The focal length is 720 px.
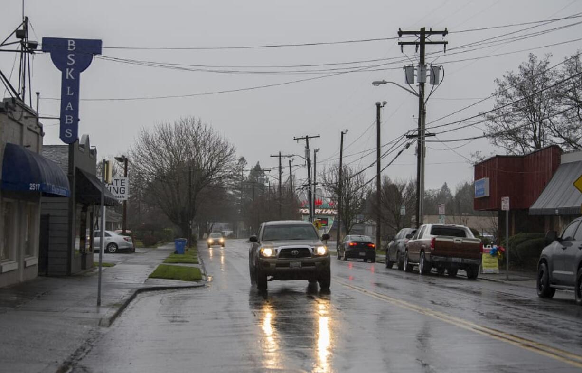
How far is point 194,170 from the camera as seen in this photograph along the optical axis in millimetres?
63750

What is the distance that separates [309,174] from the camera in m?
66.9

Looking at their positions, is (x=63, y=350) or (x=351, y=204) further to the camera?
(x=351, y=204)

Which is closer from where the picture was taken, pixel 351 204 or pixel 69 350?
pixel 69 350

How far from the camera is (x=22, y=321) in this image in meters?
12.0

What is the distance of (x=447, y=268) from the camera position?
27359 mm

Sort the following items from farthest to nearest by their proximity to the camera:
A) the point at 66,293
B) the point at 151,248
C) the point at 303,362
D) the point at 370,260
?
the point at 151,248
the point at 370,260
the point at 66,293
the point at 303,362

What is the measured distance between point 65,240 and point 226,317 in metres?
10.8

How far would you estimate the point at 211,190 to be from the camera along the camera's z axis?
65.2 m

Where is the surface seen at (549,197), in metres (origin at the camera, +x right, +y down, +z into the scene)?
(11.13, 0.46, 31.16)

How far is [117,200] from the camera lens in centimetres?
2606

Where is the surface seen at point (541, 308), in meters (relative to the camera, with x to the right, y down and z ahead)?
(5.31, 2.58, 15.34)

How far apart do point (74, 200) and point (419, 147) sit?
19.2 metres

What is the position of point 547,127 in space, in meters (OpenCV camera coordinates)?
(18.33, -4.20, 51.78)

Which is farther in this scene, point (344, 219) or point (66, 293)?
point (344, 219)

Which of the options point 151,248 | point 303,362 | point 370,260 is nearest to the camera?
point 303,362

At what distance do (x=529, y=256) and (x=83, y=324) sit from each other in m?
22.4

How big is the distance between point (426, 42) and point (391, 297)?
2214 cm

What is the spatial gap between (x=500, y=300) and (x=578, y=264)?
6.44ft

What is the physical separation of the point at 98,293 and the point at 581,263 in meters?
10.6

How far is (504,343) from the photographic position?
33.0ft

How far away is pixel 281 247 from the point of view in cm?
1809

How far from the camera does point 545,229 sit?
115 feet
